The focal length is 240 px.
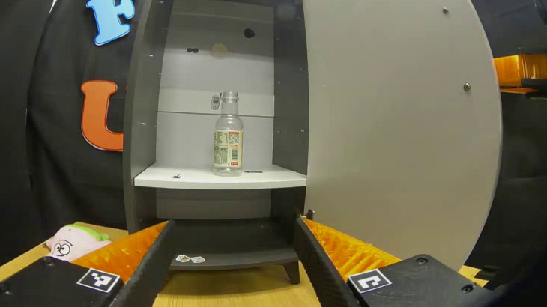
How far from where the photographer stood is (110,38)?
2.294ft

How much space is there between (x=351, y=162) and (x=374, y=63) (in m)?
0.18

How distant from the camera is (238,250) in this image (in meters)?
0.47

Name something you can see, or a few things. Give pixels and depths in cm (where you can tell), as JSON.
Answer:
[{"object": "grey cabinet door", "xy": [402, 85], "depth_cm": 26.3}, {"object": "clear labelled bottle", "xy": [228, 135]}, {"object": "white shelf", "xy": [186, 177]}, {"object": "toy", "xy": [74, 239], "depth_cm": 40.6}]

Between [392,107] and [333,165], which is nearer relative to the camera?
[392,107]

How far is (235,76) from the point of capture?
686mm

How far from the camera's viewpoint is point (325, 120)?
44.0cm

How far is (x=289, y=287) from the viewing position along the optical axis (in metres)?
0.48

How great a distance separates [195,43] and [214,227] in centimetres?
60.7

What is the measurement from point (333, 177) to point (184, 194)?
0.42 metres

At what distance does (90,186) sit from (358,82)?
36.35 inches

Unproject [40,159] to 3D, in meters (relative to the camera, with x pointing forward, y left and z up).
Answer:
(0.600, 0.884, -0.079)

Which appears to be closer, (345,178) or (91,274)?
(91,274)

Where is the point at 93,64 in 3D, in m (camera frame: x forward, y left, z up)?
(0.673, 0.696, 0.369)

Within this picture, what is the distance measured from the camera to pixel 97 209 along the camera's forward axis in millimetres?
715

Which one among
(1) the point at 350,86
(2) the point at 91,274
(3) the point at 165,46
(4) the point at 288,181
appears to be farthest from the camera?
(3) the point at 165,46

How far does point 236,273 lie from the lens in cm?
53.1

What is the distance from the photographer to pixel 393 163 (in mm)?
288
